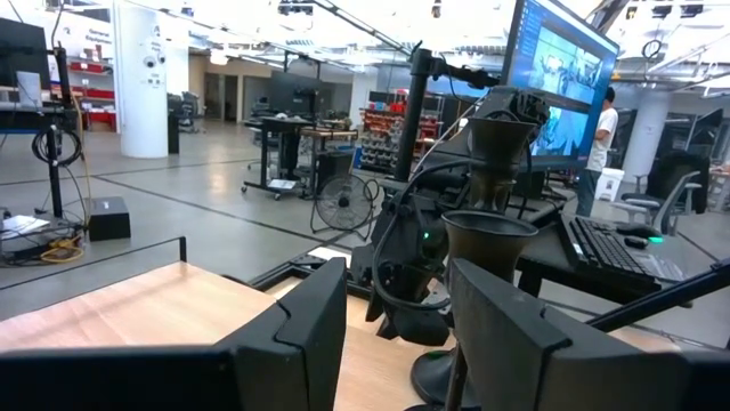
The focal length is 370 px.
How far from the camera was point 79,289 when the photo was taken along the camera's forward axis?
82.72 inches

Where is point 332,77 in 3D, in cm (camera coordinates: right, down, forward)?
(-53.2, -195.3, 548.1)

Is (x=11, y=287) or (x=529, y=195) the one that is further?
(x=11, y=287)

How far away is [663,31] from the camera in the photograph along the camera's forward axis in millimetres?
4564

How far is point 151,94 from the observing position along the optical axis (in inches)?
190.63

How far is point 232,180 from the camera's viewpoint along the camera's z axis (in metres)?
4.591

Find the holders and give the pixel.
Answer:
(485, 228)

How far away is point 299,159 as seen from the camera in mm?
4512

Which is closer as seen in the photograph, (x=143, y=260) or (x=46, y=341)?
(x=46, y=341)

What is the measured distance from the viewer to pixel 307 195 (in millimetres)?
4153

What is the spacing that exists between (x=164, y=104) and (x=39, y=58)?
2.901 metres

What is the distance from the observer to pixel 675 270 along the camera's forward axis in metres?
0.758

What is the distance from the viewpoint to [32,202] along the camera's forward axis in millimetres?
2905

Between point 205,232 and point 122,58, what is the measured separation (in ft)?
10.308

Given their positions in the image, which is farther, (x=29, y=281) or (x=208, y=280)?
(x=29, y=281)

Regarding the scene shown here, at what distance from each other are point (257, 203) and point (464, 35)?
3.690 meters

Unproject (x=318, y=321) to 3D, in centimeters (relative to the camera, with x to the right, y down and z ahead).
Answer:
(-0.9, 2.1, 6.8)

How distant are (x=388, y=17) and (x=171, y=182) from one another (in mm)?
3649
